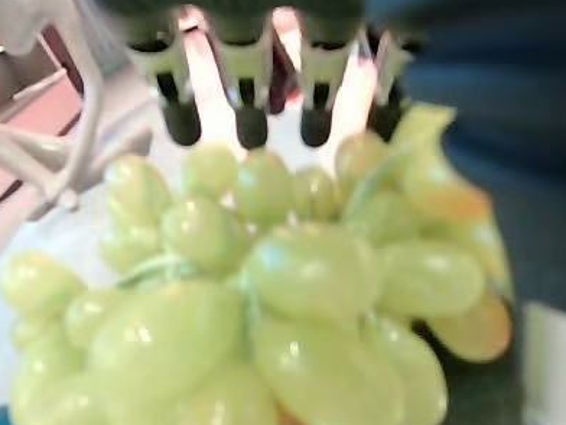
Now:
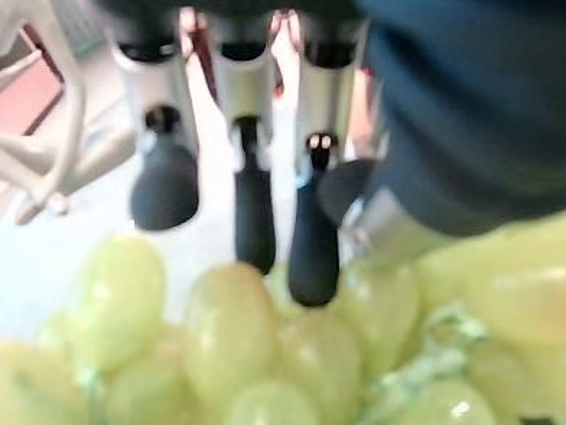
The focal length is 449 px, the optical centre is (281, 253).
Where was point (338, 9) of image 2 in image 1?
on the gripper
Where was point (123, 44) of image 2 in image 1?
on the gripper
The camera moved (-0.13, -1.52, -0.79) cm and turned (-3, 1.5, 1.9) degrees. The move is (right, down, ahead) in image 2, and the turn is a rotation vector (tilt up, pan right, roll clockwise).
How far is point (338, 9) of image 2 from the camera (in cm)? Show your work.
Same point in image 1: it moves with the camera, so can't triangulate
Depth ≈ 8.5 cm
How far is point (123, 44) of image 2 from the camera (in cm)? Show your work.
Same point in image 1: it moves with the camera, so can't triangulate
Depth ≈ 9.5 cm
